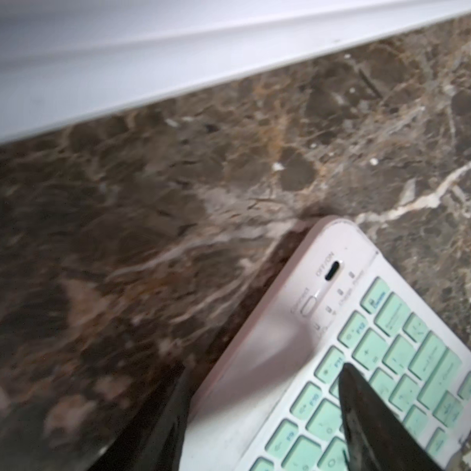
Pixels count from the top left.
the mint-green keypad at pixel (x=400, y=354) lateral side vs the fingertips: Right
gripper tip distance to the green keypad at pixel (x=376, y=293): 6.3cm
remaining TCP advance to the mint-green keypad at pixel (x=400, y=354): 2.7cm
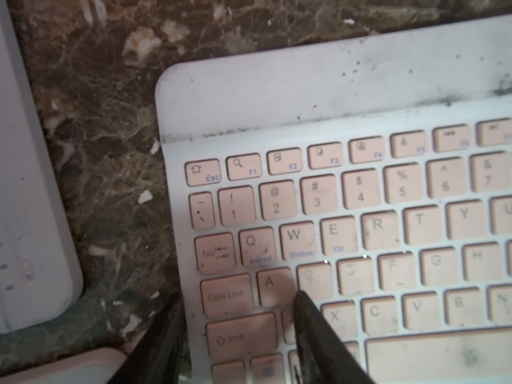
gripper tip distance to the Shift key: 1.1cm
